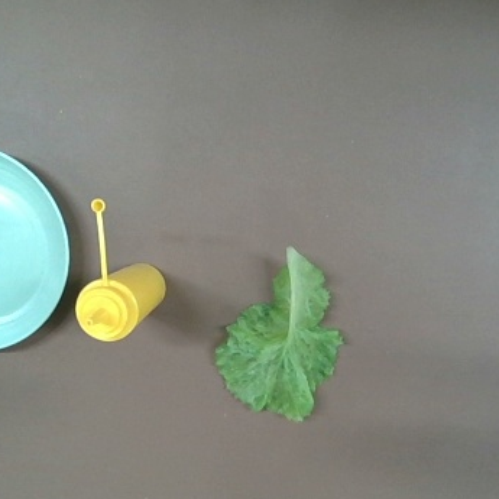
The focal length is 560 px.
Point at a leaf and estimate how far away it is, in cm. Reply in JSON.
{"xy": [282, 343], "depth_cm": 54.4}
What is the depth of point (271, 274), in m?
0.553
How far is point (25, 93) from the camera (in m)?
0.528
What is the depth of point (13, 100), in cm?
53.0
